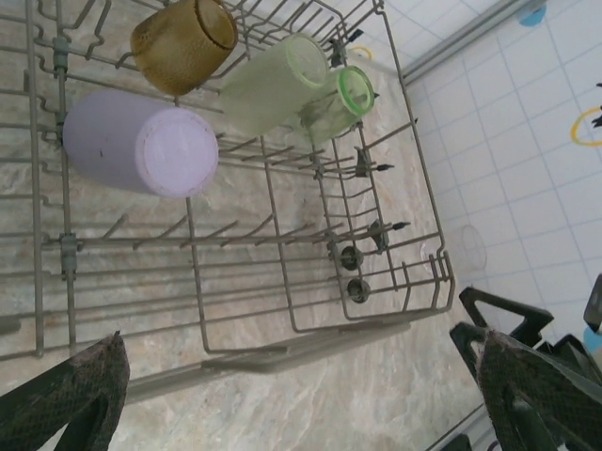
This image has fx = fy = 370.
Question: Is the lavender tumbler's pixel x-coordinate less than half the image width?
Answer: yes

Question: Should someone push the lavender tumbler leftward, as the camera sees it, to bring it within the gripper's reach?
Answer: no

